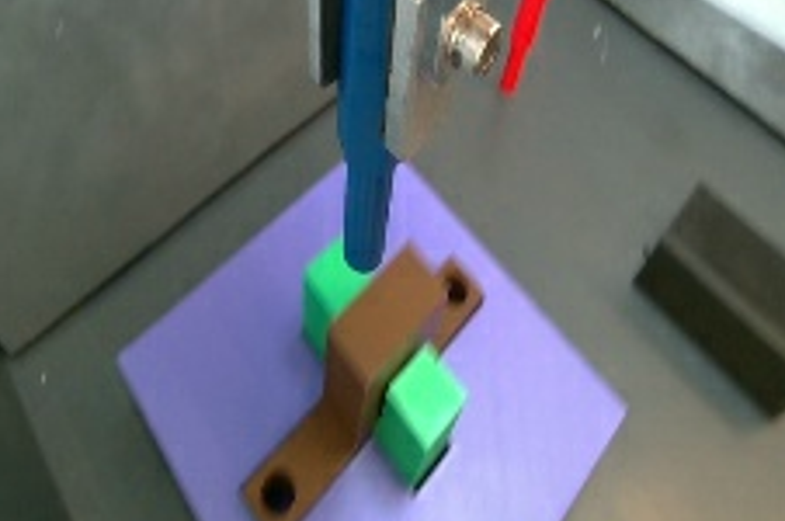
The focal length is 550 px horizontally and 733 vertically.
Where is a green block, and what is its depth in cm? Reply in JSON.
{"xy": [422, 404], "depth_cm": 27.9}
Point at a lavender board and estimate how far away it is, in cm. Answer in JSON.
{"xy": [227, 373], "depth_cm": 33.6}
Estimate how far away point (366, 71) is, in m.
0.15
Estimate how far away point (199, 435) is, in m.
0.32
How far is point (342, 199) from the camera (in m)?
0.41
